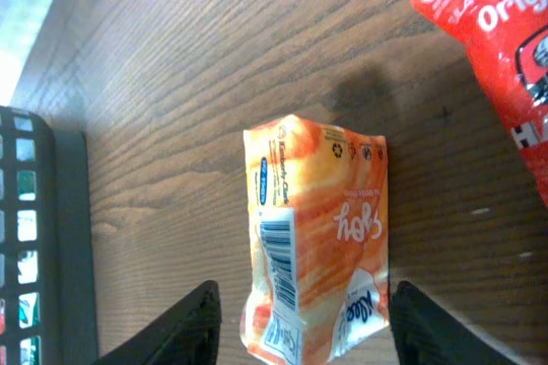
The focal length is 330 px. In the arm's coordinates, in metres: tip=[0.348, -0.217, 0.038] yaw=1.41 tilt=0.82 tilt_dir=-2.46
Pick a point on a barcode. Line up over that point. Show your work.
Barcode: pixel (276, 237)
Spot straight below the gripper: (299, 299)
Error right in the picture ≈ -0.005 m
Error up in the picture ≈ 0.017 m
Picture right, in the arm's axes = (cos(yaw), sin(yaw)) = (cos(1.41), sin(1.41)) = (0.160, 0.987)
Picture up, in the arm's axes = (-sin(yaw), cos(yaw)) = (-0.987, 0.160)
Move = error right * picture right + error up * picture up = -0.005 * (0.160, 0.987) + 0.017 * (-0.987, 0.160) = (-0.018, -0.002) m
Goal = tip + move = (0.348, -0.217) + (-0.018, -0.002) = (0.330, -0.219) m
Distance to move = sqrt((-0.018)^2 + (-0.002)^2) = 0.018 m
Lined up already (within 0.02 m)? 0.018 < 0.02, so yes
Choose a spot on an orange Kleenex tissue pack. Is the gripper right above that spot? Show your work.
Orange Kleenex tissue pack: pixel (317, 165)
Spot straight below the gripper: (299, 299)
Error right in the picture ≈ 0.006 m
Error up in the picture ≈ 0.038 m
Picture right, in the arm's axes = (cos(yaw), sin(yaw)) = (cos(1.41), sin(1.41)) = (0.160, 0.987)
Picture up, in the arm's axes = (-sin(yaw), cos(yaw)) = (-0.987, 0.160)
Move = error right * picture right + error up * picture up = 0.006 * (0.160, 0.987) + 0.038 * (-0.987, 0.160) = (-0.037, 0.012) m
Goal = tip + move = (0.348, -0.217) + (-0.037, 0.012) = (0.311, -0.205) m
Distance to move = sqrt((-0.037)^2 + 0.012^2) = 0.039 m
Lined up (within 0.02 m)? 0.039 >= 0.02, so no
